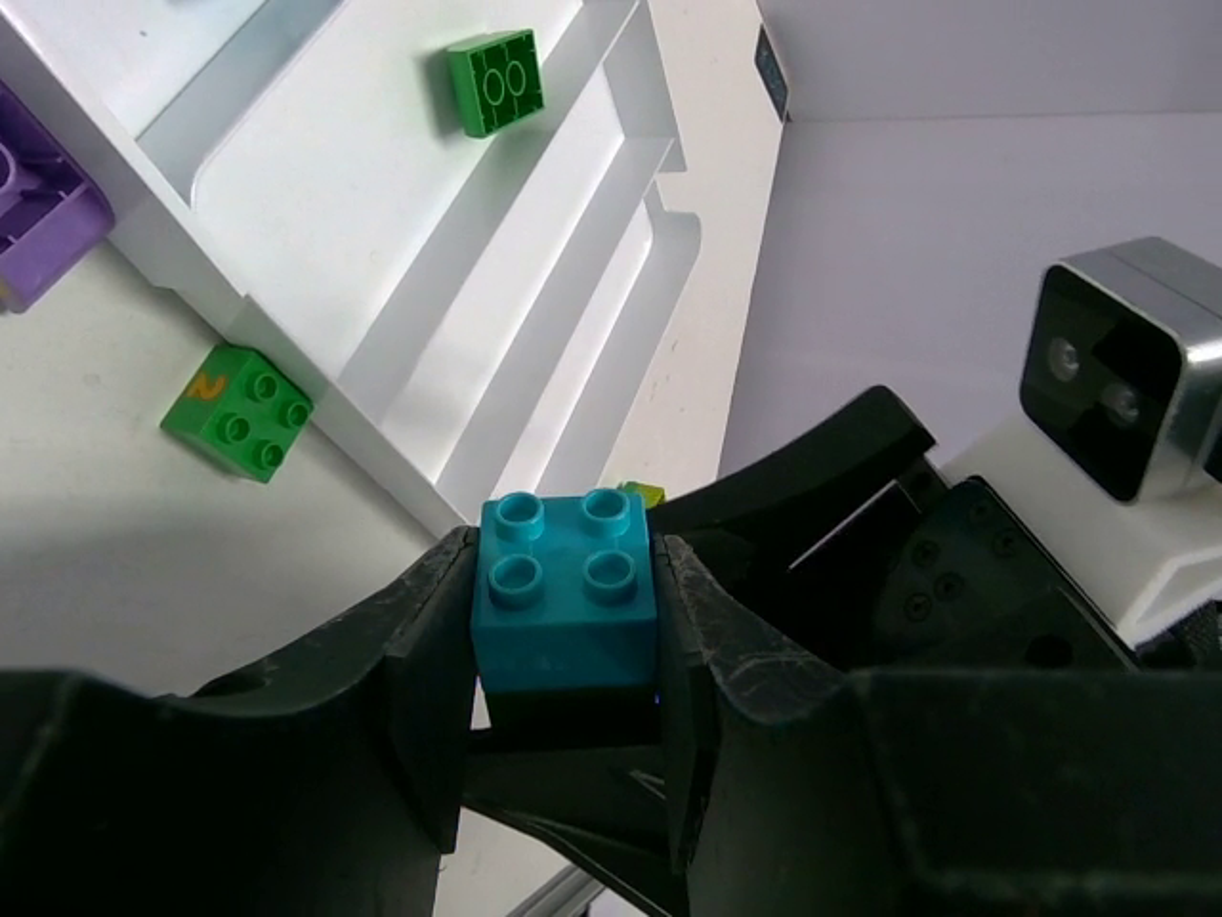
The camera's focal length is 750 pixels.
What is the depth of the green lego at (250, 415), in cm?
22.4
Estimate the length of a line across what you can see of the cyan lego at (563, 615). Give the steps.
Physical span ~ 3.5 cm
Opposite edges: (558, 499), (567, 688)
Span in the image = sqrt((567 - 558)**2 + (688 - 499)**2) = 189 px
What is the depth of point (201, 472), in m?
0.24
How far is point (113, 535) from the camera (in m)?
0.22
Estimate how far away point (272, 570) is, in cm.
27.6
